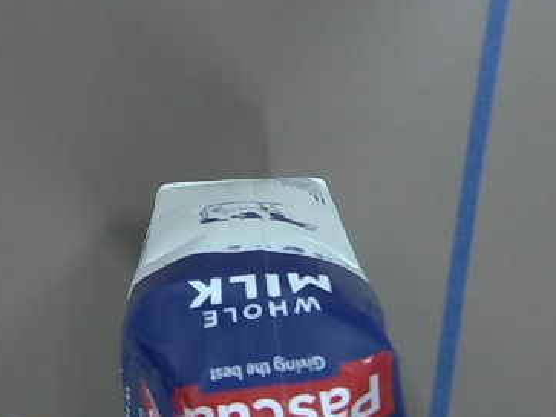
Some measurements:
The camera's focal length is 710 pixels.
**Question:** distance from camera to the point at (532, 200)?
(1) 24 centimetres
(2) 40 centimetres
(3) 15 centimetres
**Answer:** (2)

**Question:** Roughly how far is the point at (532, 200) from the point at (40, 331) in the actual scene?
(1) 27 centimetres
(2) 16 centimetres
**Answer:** (1)

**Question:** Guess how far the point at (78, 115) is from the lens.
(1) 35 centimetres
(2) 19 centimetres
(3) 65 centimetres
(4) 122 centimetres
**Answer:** (1)

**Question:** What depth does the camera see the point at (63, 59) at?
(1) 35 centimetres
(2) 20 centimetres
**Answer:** (1)

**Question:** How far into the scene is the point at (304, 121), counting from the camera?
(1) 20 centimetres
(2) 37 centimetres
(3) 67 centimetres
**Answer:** (2)

